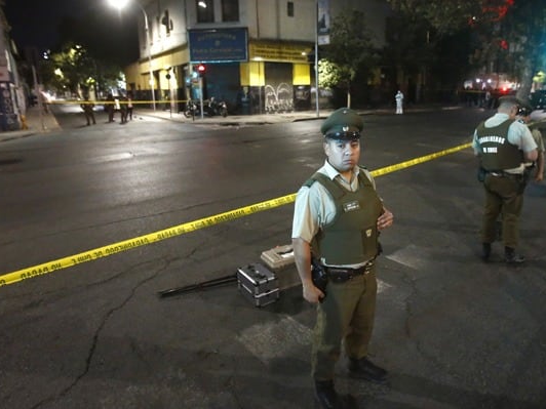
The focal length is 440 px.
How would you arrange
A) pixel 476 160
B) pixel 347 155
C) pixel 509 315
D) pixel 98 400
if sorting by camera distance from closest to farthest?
pixel 347 155 < pixel 98 400 < pixel 509 315 < pixel 476 160

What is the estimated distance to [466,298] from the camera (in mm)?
4248

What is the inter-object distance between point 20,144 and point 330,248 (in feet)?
60.3

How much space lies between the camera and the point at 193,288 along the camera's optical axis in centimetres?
461

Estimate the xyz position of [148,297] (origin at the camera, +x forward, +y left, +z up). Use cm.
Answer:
(452, 123, -93)

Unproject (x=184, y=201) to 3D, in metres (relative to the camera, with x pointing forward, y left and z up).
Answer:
(8.01, 1.56, 0.05)

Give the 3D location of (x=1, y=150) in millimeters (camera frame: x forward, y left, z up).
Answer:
(16088, 9353, 1883)

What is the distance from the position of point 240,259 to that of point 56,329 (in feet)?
6.70

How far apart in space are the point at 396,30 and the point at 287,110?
13.1 metres

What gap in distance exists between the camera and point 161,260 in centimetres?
539

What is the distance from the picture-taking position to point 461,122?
23.6m

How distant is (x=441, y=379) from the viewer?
3106mm

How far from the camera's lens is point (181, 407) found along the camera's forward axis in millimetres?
2977

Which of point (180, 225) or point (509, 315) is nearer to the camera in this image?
point (509, 315)

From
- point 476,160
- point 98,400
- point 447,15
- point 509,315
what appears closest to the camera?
point 98,400

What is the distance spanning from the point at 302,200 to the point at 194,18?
113 feet

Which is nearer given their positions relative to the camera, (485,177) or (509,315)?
(509,315)

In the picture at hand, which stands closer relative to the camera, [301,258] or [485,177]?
[301,258]

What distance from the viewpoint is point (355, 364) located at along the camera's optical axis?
10.4 feet

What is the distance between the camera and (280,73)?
3376 cm

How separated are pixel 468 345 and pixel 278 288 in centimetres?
176

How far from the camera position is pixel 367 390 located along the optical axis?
306 centimetres

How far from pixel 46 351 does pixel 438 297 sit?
3507 millimetres
